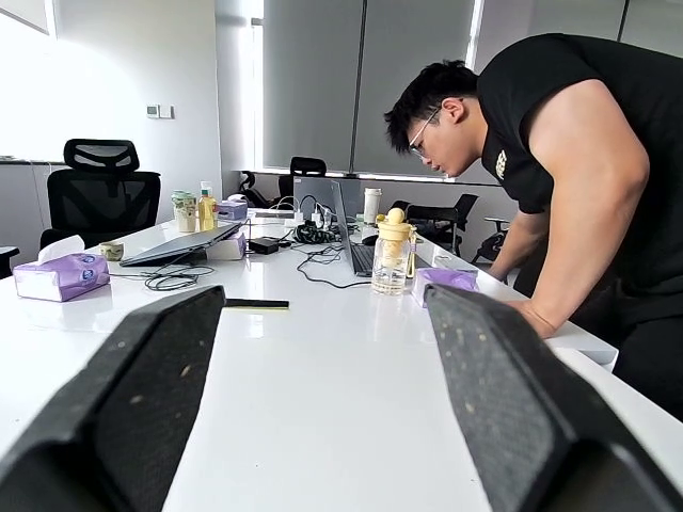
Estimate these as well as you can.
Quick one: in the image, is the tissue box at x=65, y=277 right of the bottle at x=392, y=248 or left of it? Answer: Left.
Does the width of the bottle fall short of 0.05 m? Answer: No.
